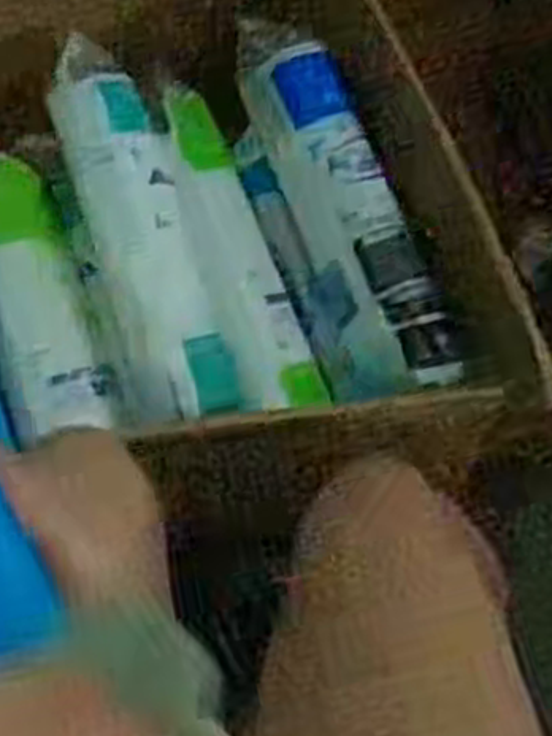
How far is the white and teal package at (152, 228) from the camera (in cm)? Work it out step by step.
Endpoints: (70, 34), (194, 419)
Physical size ≈ 27.5 cm
Size in the image = √((194 − 70)² + (419 − 34)²) = 404 px
Focal length ≈ 1200 px
Depth = focal length × physical size ÷ size in the image = 1200 × 27.5 ÷ 404 = 81.7 cm
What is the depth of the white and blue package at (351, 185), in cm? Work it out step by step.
Endpoints: (275, 22), (407, 393)
Physical size ≈ 27.6 cm
Size in the image = √((407 − 275)² + (393 − 22)²) = 394 px
Depth = focal length × physical size ÷ size in the image = 1200 × 27.6 ÷ 394 = 84.1 cm
